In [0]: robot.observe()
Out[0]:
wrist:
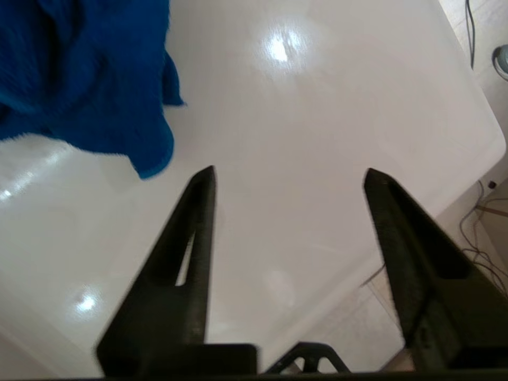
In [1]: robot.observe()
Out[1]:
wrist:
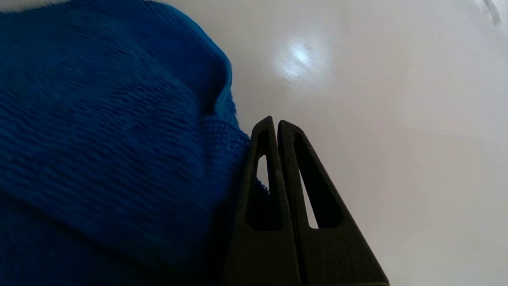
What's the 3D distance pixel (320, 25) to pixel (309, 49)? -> 1.5 cm
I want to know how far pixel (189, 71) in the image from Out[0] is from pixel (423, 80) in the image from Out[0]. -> 17.1 cm
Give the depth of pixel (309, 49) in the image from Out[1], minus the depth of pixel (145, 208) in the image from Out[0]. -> -4.3 cm
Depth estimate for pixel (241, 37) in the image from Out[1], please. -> 18.1 cm
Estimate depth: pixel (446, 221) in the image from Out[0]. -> 121.9 cm
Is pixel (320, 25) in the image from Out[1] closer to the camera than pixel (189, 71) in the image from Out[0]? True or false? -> true
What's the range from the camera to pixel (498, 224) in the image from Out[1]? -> 20.3 cm
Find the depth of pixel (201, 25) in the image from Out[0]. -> 21.5 cm
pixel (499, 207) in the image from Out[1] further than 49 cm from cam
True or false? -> false
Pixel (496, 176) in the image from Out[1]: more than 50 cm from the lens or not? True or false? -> false
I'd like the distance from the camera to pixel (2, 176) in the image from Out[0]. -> 21.0 cm
